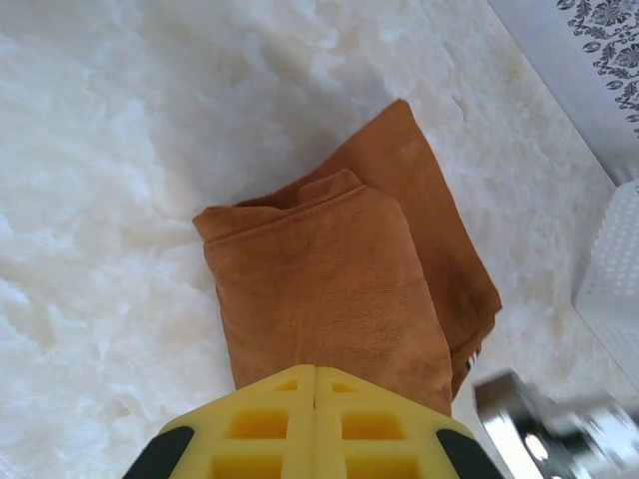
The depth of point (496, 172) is 389 mm.
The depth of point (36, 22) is 193 mm.
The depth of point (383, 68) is 310 mm.
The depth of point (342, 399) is 75 mm.
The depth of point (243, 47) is 249 mm.
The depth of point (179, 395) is 231 mm.
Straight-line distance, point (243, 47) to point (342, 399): 239 mm.
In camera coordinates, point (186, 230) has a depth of 232 mm.
